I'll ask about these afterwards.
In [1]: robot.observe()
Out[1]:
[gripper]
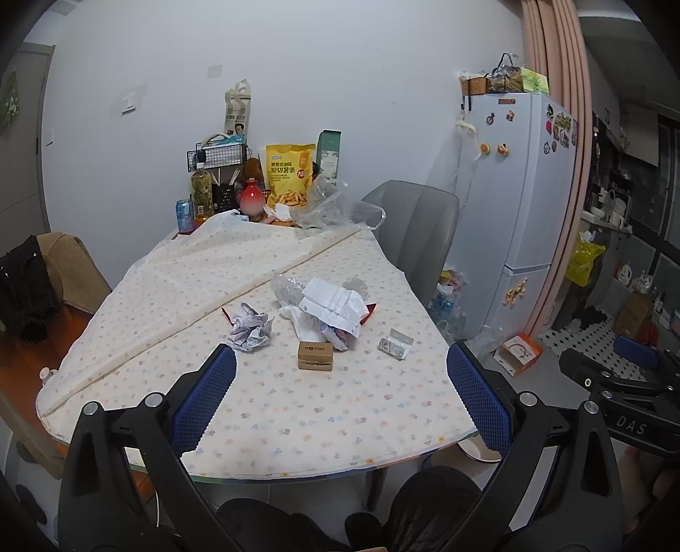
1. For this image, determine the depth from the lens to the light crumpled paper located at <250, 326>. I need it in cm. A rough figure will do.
34 centimetres.
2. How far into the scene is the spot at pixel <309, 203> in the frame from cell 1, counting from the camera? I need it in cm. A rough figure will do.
74 centimetres.
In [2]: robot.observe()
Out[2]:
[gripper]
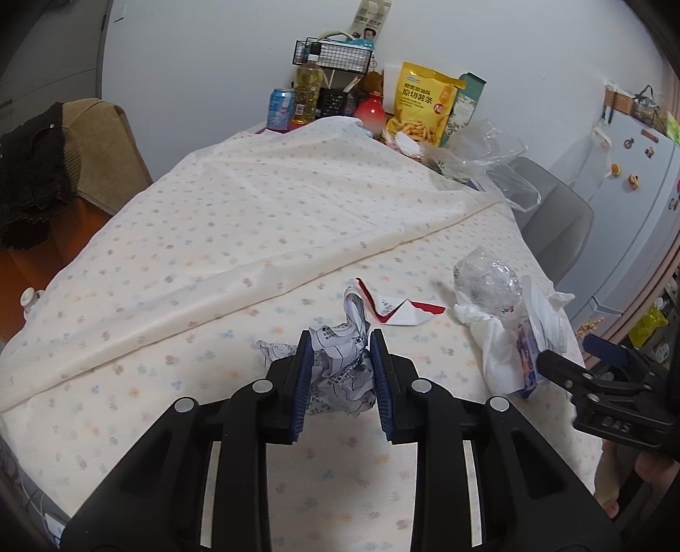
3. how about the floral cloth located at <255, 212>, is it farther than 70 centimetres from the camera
No.
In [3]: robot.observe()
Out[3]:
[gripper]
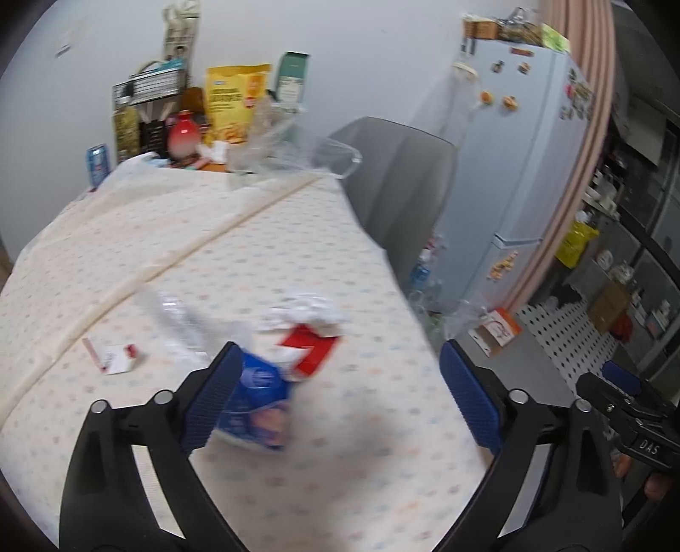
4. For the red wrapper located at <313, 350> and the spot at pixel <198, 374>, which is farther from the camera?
The red wrapper located at <313, 350>.
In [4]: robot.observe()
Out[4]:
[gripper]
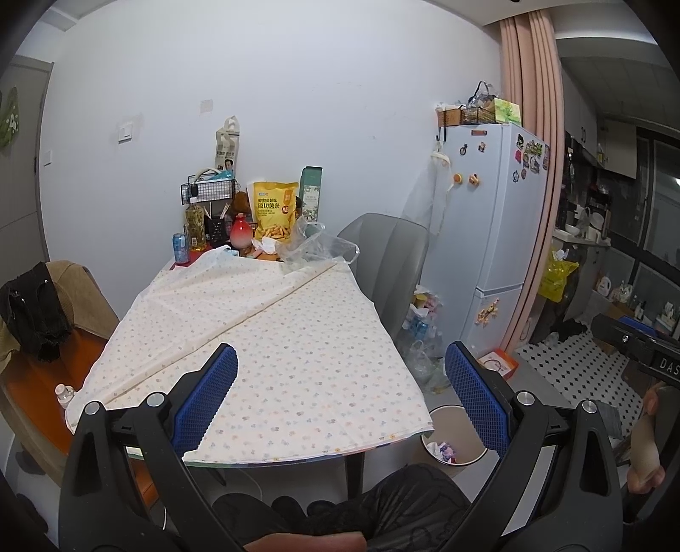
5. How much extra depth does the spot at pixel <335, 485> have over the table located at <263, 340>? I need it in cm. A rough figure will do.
26 centimetres.
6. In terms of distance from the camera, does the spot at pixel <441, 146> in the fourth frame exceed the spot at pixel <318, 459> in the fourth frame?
Yes.
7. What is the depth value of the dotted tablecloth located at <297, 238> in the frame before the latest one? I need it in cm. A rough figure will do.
39 centimetres.
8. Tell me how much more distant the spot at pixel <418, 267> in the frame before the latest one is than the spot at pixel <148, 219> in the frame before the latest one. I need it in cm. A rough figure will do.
79 centimetres.
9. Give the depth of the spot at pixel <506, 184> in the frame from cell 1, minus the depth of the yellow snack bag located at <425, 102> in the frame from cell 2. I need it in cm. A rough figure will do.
35 centimetres.
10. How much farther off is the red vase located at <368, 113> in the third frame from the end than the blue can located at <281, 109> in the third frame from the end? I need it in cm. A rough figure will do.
11 centimetres.
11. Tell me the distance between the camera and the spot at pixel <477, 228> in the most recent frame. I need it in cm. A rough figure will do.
120 centimetres.
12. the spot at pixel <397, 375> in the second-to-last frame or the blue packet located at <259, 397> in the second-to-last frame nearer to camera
The blue packet located at <259, 397> in the second-to-last frame.
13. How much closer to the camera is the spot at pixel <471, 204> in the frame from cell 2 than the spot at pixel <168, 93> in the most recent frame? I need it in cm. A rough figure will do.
45 centimetres.
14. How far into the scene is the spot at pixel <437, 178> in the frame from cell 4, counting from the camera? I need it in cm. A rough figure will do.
142 centimetres.
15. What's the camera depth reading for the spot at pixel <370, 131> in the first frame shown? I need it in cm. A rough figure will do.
117 centimetres.
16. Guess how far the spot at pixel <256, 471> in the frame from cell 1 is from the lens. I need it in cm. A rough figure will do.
20 centimetres.
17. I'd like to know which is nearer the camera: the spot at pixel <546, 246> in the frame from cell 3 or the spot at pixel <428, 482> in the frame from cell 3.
The spot at pixel <428, 482> in the frame from cell 3.
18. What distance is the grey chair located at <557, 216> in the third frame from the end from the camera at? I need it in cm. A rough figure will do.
61 centimetres.
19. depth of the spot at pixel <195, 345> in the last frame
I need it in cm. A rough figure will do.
48 centimetres.
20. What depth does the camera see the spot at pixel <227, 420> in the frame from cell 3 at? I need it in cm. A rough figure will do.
15 centimetres.
